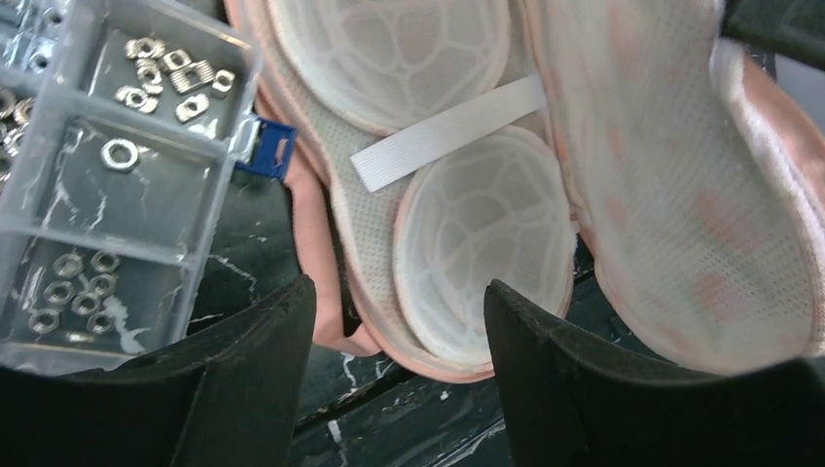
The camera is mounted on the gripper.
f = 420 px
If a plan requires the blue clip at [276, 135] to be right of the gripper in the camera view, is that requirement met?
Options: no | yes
no
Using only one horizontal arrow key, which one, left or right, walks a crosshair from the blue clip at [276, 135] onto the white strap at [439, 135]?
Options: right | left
right
